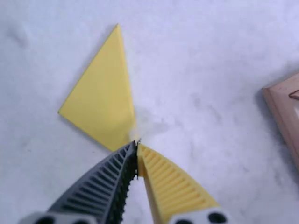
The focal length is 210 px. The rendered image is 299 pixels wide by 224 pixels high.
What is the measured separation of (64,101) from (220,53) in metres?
0.110

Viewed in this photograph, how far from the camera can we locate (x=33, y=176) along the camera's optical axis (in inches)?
5.94

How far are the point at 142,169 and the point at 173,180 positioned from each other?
0.023 metres

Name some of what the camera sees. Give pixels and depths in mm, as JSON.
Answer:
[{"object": "yellow triangle", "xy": [100, 95], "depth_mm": 137}, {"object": "tray", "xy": [283, 110], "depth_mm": 138}]

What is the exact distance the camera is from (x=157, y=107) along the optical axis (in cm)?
14.5

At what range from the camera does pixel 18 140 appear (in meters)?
0.147

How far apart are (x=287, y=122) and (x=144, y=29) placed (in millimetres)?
112

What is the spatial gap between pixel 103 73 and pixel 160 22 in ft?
0.164

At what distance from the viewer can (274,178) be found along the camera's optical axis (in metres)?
0.151

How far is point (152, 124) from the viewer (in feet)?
0.481

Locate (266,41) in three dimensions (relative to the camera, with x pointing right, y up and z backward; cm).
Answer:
(7.7, 4.7, -13.9)

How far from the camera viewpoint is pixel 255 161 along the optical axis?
15.0 centimetres

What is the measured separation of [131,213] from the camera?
0.509 feet

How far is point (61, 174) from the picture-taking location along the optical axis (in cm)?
15.1

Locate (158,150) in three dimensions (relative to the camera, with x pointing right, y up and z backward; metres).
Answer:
(0.006, -0.026, -0.148)
